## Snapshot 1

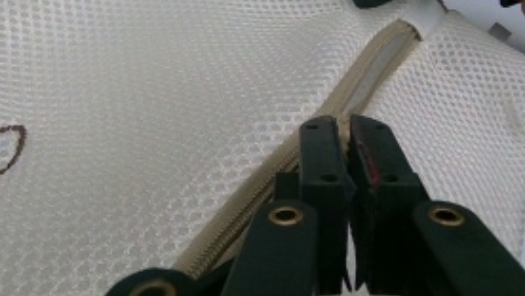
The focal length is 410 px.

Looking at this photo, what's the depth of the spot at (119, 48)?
About 20 cm.

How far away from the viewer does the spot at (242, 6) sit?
Around 21 cm.

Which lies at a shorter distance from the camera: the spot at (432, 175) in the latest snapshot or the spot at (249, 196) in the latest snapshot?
Should be the spot at (249, 196) in the latest snapshot.

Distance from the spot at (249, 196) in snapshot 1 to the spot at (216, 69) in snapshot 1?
Around 8 cm, point to point.

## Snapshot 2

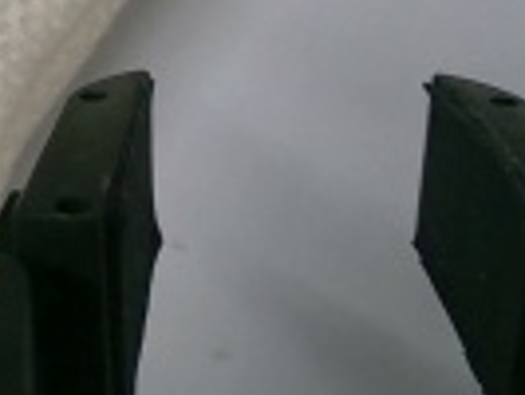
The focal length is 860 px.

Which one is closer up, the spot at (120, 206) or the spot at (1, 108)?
The spot at (120, 206) is the nearer one.

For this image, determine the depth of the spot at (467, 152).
The depth is 9 cm.

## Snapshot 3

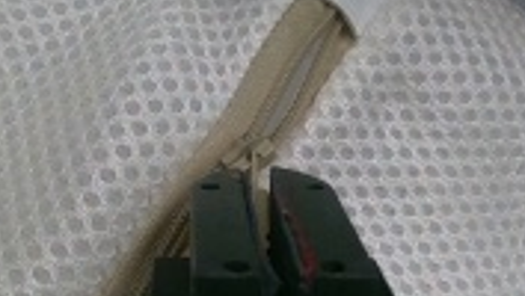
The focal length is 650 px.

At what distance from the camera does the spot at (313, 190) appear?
Somewhere near 10 cm.

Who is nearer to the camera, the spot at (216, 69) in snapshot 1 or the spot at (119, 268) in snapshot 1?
The spot at (119, 268) in snapshot 1.

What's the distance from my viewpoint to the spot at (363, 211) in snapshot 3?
Approximately 14 cm.

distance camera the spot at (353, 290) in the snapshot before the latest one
Depth: 14 cm.

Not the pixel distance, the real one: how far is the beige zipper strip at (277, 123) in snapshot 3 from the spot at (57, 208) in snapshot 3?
It comes to 5 cm.

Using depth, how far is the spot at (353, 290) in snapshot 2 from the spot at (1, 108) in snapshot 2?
Close to 7 cm.

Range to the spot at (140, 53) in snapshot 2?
Its depth is about 16 cm.

